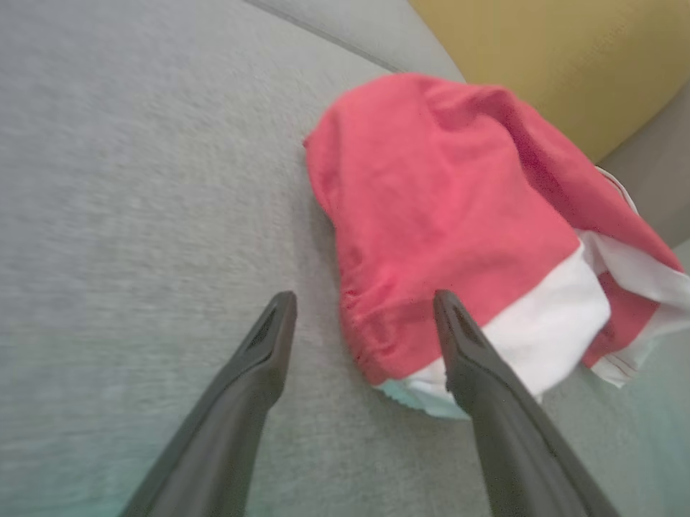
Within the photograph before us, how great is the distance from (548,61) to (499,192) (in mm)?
654

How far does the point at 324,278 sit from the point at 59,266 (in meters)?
0.077

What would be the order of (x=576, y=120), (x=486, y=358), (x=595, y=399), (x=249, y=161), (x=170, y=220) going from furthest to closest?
(x=576, y=120), (x=595, y=399), (x=249, y=161), (x=170, y=220), (x=486, y=358)

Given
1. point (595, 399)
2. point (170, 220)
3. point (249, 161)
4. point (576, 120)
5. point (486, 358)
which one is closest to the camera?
point (486, 358)

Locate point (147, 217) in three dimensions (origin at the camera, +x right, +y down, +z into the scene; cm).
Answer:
(-6.0, -1.2, 10.9)

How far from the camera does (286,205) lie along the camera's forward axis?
141 mm

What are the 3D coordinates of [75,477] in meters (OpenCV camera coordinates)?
(-0.057, 0.046, 0.071)

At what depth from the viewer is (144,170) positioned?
117mm

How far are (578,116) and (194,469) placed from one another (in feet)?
2.742

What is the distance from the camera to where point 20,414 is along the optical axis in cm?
7.2

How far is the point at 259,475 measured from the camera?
88 mm

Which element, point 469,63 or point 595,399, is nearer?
point 595,399

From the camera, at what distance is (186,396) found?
89 mm

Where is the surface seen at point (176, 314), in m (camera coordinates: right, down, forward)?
(-0.046, 0.015, 0.098)

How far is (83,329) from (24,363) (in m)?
0.013

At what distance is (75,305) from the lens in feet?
0.286

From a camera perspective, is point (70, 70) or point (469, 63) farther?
point (469, 63)

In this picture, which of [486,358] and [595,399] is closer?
[486,358]

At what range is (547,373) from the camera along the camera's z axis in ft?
0.367

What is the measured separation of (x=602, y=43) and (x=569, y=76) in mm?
65

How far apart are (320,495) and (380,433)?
0.027 meters

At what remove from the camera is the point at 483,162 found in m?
0.138

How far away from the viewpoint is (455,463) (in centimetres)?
12.0
